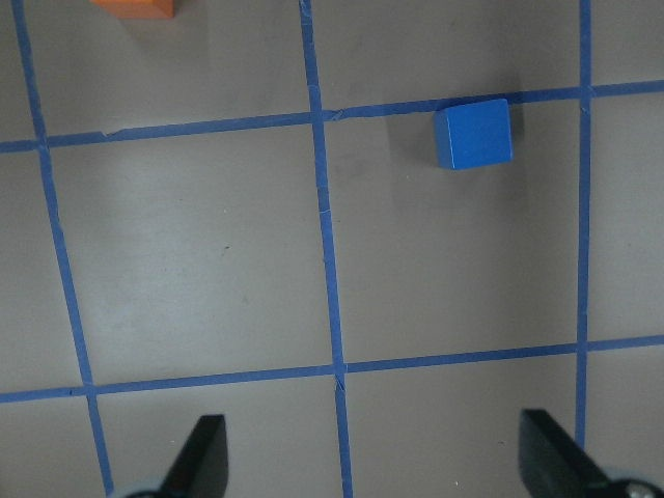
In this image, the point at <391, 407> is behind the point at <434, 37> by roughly 67 mm.
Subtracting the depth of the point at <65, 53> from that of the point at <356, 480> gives 83 mm.
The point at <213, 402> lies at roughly 478 mm from the camera.
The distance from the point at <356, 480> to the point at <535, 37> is 455 mm.
